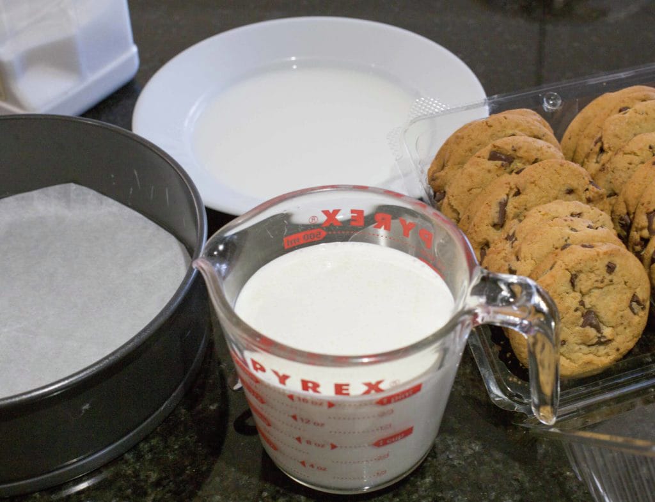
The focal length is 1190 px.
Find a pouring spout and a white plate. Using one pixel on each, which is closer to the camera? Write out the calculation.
Pouring spout: at (208, 276), depth: about 52.6 cm
White plate: at (295, 106), depth: about 82.4 cm
Compare the depths: 52.6 < 82.4
Closer to the camera: pouring spout
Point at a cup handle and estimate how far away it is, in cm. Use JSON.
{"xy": [528, 322], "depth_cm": 50.8}
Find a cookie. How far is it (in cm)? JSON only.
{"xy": [525, 198], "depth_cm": 61.1}
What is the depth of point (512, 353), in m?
0.604
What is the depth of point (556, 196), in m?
0.614
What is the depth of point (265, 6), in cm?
97.3
